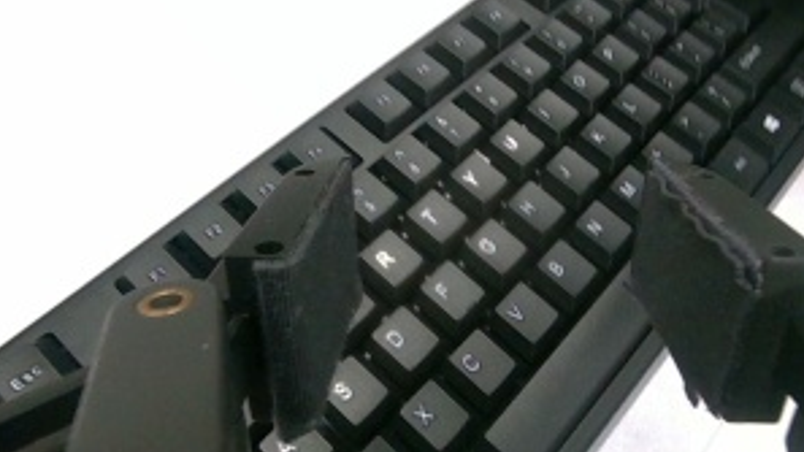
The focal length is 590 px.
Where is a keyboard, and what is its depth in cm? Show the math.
Position in the image: (618, 60)
Opposite edges: (384, 66), (627, 394)
Apparent size = √((627 - 384)² + (394 - 66)²) = 408 px
Physical size ≈ 13.1 cm
Depth = focal length · physical size / apparent size = 590 · 13.1 / 408 = 18.9 cm
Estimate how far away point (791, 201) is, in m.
0.21
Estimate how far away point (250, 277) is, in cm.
7.9
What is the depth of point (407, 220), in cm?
17.1
